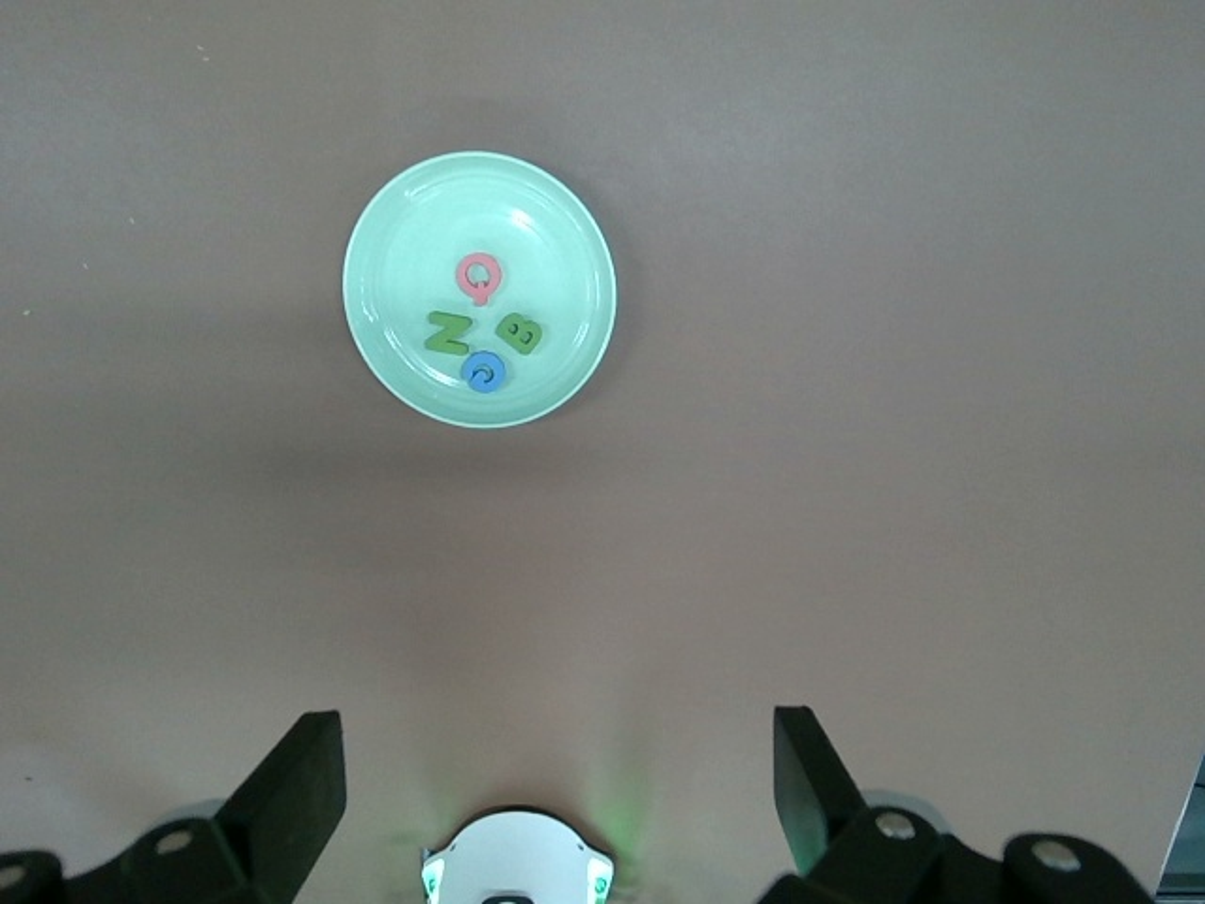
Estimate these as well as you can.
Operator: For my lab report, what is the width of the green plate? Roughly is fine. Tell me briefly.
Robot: Width-wise, the green plate comes in at 197mm.
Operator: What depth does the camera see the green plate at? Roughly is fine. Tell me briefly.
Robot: The scene depth at the green plate is 538mm.
